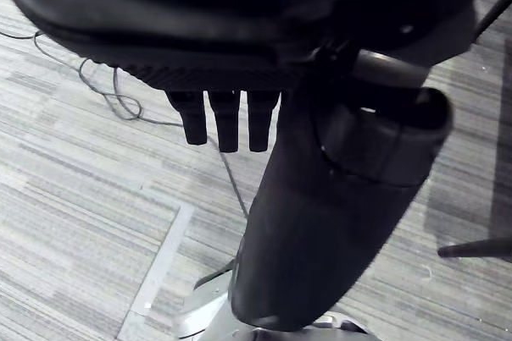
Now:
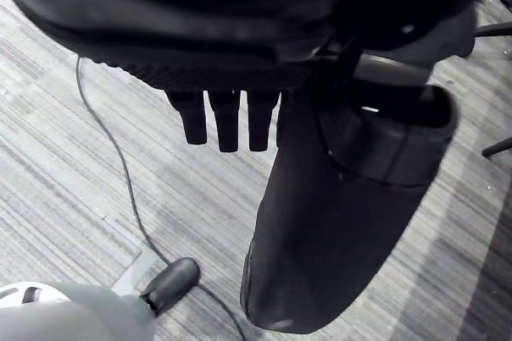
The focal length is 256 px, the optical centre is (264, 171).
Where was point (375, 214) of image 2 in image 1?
on the gripper
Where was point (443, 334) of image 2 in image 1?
[476, 208]
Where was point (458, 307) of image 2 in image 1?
[483, 181]
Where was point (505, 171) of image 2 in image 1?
[501, 49]
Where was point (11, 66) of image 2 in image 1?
[28, 90]
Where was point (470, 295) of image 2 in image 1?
[494, 168]
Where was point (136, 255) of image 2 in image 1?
[176, 210]
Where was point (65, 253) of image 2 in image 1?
[118, 223]
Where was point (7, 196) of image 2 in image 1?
[57, 192]
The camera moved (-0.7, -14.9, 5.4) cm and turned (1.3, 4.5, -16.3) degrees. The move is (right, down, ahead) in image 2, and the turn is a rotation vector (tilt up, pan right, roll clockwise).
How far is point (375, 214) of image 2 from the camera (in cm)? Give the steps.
Match in image 1: it moves with the camera, so can't triangulate
Depth: about 6.3 cm
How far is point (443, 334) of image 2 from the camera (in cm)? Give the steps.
Match in image 1: (476, 208)
Lens distortion: small
Without the rotation = (476, 208) rotated by (-1.3, -4.5, 16.3) degrees = (427, 264)
Parallax in y = 264 - 334 = -70 px
Pixels from centre = 264 - 171 = 93 px
Depth = (focal length * move down - pixels from centre * move ahead) / parallax = (256 * (-14.9) - 93 * 5.4) / (-70) = (-3814.4 - 502.2) / (-70) = -4316.6 / (-70) = 61.7 cm
